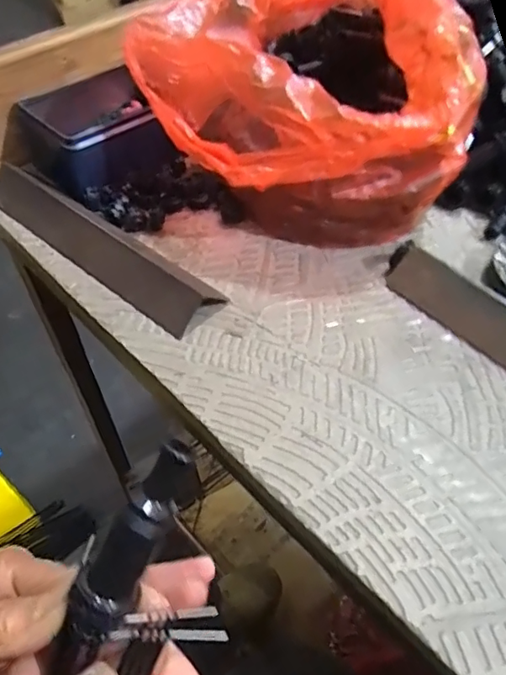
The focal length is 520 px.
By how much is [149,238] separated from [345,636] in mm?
725

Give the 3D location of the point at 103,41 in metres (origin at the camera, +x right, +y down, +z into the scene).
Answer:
(-0.135, -0.269, 0.465)

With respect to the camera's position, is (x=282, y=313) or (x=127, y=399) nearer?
(x=282, y=313)

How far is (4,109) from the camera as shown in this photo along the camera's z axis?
458 millimetres

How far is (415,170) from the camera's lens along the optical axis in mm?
390

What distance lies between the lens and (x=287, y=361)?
1.150ft

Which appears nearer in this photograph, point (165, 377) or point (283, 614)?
point (165, 377)

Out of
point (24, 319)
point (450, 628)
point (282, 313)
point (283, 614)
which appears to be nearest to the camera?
point (450, 628)

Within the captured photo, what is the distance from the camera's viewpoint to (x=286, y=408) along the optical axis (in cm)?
32.6

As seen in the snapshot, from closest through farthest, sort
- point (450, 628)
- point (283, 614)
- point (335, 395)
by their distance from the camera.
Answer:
point (450, 628)
point (335, 395)
point (283, 614)

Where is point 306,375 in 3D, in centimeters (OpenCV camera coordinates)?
(3.4, 2.4, 34.3)

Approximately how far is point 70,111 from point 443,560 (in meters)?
0.484

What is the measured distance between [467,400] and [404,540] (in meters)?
0.105

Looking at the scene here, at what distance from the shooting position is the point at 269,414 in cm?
32.3

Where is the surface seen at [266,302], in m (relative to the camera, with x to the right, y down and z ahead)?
(0.009, -0.026, 0.384)

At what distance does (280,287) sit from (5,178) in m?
0.264

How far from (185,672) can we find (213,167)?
295 millimetres

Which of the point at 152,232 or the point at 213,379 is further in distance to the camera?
the point at 152,232

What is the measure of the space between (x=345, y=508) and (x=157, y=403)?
100.7cm

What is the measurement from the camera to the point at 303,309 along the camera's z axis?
0.379 metres

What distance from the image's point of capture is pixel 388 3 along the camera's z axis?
433mm

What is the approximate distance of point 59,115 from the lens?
19.31 inches

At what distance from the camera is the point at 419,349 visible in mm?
362
